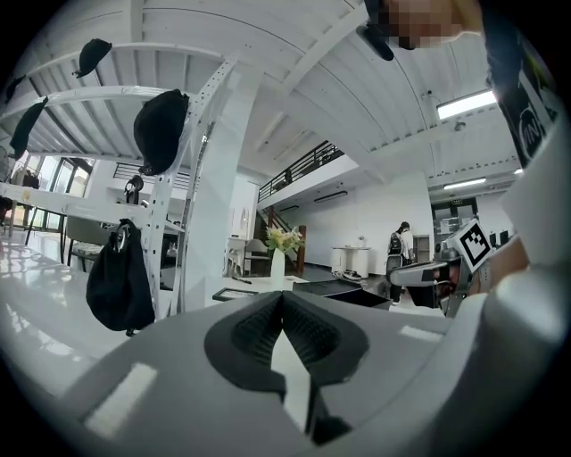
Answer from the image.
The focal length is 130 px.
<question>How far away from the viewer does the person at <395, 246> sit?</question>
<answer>Maybe 2.05 meters.</answer>
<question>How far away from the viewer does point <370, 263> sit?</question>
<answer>Maybe 3.04 meters.</answer>
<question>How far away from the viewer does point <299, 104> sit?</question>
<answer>Maybe 1.37 meters.</answer>
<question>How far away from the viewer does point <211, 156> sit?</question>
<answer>Maybe 0.74 meters.</answer>
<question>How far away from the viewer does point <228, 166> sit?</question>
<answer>Maybe 0.80 meters.</answer>
